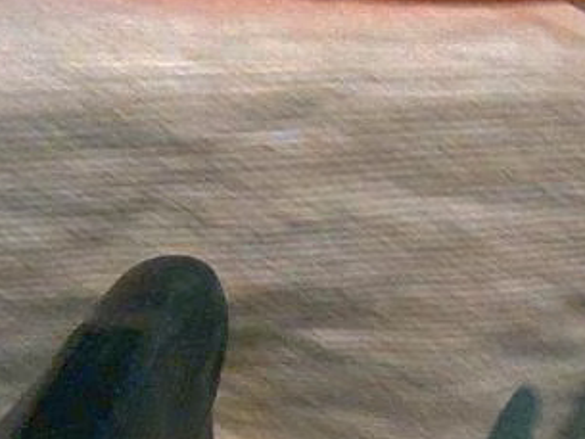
[request] Estimate the camera's range to pixel 340,332. (Unit: mm) Answer in JSON.
[reply] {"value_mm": 128}
[request] Would you say pixel 514,353 lies more than 76 mm from where the camera is? Answer in JSON.
[reply] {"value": true}
[request] Looking at this photo, would you say pixel 75,382 is nearer to the camera than pixel 472,62? Answer in JSON.
[reply] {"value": true}
